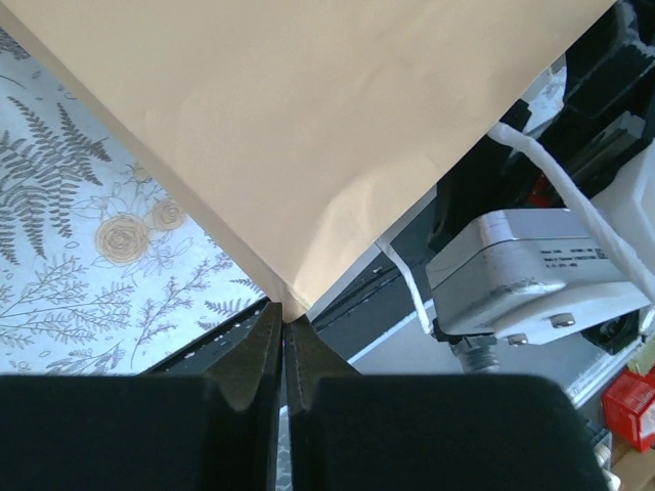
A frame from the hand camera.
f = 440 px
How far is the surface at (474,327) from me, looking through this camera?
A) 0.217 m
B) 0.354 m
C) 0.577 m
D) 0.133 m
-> D)
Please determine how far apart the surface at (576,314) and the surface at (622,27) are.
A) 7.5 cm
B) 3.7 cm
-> A)
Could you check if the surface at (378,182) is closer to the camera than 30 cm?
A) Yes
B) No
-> A)
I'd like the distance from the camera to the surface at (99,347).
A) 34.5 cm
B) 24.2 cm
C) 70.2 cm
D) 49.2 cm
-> A)
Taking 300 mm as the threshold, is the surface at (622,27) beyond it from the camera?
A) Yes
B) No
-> B)
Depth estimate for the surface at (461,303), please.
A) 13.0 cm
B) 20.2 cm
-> A)
